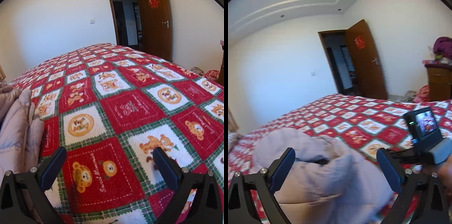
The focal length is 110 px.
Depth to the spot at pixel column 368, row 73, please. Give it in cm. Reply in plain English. 252 centimetres, roughly.
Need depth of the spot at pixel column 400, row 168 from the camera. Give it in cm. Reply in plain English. About 7 centimetres.
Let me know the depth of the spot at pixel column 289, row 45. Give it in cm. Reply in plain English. 182 centimetres or so.
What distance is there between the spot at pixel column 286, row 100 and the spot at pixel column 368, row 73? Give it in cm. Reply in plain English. roughly 206 centimetres
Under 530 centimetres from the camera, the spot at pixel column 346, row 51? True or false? True.
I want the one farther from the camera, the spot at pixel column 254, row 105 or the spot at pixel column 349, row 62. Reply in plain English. The spot at pixel column 349, row 62 is further.
